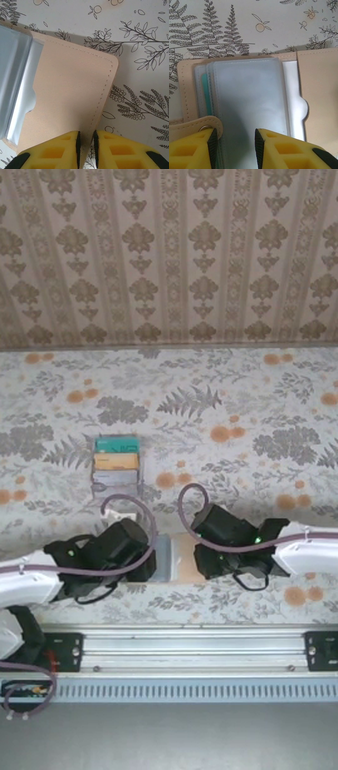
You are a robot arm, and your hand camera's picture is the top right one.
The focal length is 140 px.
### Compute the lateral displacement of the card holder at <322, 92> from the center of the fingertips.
right 8 centimetres

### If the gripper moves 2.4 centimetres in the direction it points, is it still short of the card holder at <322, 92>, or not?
yes

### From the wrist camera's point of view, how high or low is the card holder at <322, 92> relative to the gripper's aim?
up 1 centimetre

